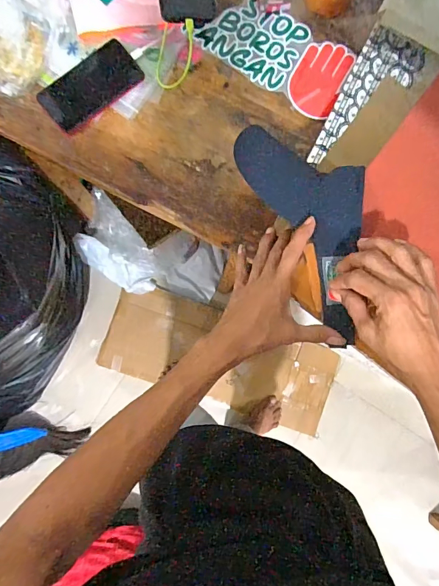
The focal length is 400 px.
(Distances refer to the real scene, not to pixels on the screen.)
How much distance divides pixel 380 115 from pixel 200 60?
301mm

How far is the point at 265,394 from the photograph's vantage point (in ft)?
4.243

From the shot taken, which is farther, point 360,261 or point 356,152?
point 356,152

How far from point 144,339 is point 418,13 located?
41.09 inches

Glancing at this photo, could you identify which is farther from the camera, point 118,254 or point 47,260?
point 118,254

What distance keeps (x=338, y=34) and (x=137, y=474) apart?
2.415 ft

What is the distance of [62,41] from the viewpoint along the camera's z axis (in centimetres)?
63.3

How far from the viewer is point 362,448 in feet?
4.216

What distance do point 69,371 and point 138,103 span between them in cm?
95.5

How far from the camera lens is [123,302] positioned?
129.8 centimetres

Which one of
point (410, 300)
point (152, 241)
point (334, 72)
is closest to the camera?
point (410, 300)

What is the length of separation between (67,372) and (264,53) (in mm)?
1092

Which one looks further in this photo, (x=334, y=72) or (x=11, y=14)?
(x=334, y=72)

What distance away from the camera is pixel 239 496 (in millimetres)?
460

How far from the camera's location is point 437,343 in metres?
0.350

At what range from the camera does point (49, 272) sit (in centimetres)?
82.5

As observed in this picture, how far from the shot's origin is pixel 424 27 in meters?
0.598

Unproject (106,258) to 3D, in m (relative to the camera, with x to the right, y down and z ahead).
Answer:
(-0.354, -0.107, 1.291)

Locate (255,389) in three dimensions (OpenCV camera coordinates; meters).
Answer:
(0.120, 0.321, 1.280)

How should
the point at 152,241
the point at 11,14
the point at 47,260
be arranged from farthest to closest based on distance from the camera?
the point at 152,241
the point at 47,260
the point at 11,14

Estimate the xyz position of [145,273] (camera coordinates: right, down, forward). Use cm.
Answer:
(-23.8, -5.9, 132.0)

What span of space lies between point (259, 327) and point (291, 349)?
931 millimetres

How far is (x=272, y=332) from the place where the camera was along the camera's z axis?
0.416 metres
